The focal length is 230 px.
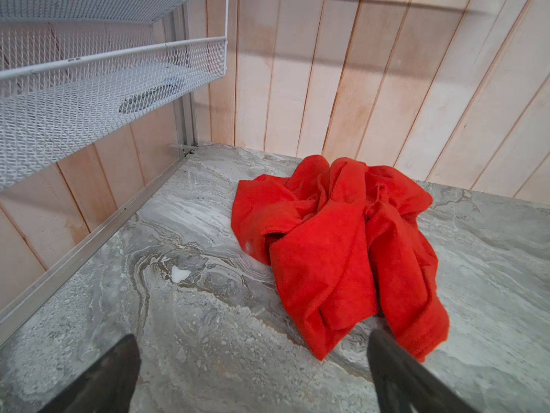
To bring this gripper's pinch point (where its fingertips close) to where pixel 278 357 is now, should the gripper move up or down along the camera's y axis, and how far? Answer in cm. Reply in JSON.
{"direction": "down", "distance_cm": 6.3}

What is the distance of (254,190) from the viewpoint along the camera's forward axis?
0.318m

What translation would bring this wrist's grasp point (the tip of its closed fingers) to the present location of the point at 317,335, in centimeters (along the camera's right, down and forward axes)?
(4.3, 4.3, 9.4)

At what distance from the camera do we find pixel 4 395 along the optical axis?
0.465ft

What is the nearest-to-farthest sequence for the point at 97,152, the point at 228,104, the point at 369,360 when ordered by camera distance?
1. the point at 369,360
2. the point at 97,152
3. the point at 228,104

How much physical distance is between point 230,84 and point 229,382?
1.454 feet

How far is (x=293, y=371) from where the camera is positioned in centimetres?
18.3

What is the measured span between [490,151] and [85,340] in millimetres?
610

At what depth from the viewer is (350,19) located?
369mm

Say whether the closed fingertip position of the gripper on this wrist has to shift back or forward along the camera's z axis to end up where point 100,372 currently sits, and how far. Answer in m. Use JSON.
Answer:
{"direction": "back", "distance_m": 0.026}

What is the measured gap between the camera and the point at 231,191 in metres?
0.356

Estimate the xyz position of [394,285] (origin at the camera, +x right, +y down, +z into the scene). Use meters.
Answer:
(0.097, 0.061, 0.199)

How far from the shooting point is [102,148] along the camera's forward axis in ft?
1.014

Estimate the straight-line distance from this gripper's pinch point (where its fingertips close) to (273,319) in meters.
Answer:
0.128

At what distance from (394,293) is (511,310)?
0.158 meters

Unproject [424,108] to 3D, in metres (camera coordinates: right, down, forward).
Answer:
(0.246, -0.152, 0.414)

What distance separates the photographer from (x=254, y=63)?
41.9 centimetres

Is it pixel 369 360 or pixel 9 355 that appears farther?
pixel 9 355

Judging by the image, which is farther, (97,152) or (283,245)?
(97,152)

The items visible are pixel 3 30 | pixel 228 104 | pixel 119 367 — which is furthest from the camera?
pixel 228 104

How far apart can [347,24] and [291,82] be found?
0.111 meters

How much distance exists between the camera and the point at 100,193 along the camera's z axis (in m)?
0.321

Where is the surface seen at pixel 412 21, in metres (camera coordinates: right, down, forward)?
(0.197, -0.250, 0.362)

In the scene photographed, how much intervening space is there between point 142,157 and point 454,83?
0.521 meters

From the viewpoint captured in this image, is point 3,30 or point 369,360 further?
point 3,30

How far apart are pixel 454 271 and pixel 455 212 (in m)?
0.130

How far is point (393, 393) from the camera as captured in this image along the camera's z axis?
82 millimetres
